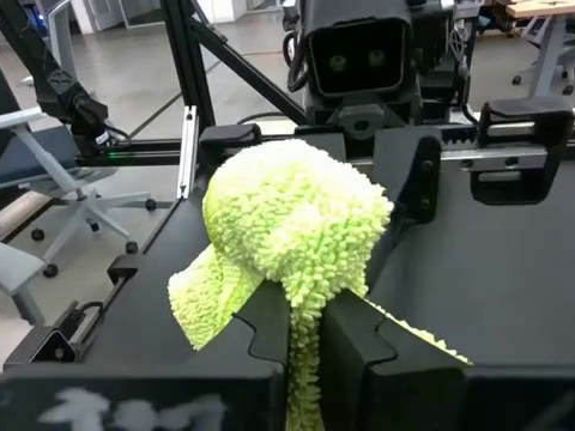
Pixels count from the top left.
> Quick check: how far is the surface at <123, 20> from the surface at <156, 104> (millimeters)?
2705 mm
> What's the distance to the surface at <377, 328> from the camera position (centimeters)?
7.1 cm
